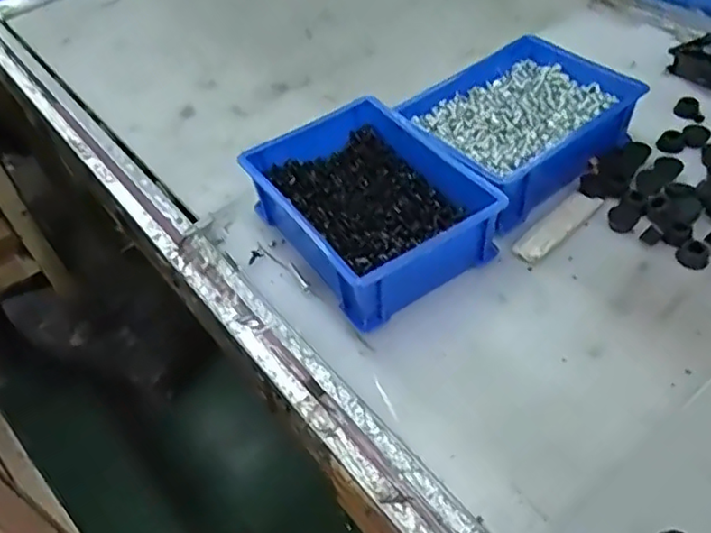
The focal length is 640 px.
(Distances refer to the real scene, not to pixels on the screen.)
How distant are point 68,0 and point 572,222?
0.80 m

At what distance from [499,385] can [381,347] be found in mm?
92

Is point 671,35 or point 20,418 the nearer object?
point 671,35

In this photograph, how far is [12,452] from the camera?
3.768 feet

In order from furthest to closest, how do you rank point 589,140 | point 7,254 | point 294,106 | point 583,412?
point 7,254, point 294,106, point 589,140, point 583,412

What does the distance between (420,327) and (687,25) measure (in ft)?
1.77

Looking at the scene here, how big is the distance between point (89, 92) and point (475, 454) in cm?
77.0

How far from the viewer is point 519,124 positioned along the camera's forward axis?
60.2 centimetres

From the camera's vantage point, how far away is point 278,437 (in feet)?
4.17

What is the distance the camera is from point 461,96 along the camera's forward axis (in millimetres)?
616

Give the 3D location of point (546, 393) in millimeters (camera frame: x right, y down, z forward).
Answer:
(134, 89, 448)

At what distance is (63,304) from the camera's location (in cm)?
129.5

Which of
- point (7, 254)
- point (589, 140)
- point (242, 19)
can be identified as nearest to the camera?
point (589, 140)

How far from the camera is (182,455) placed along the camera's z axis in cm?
129.3

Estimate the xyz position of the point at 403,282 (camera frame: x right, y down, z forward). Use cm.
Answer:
(3.6, 1.2, 48.2)

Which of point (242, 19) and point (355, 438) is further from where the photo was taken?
point (242, 19)

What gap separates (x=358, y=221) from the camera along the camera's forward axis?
1.788 feet

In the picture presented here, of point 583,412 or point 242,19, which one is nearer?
point 583,412

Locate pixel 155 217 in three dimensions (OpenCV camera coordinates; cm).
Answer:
(-19.0, -4.6, 60.8)

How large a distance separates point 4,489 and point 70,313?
24.63 inches

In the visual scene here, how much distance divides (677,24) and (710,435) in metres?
0.55

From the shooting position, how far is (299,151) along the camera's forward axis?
0.59 m

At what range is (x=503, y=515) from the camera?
0.40 metres
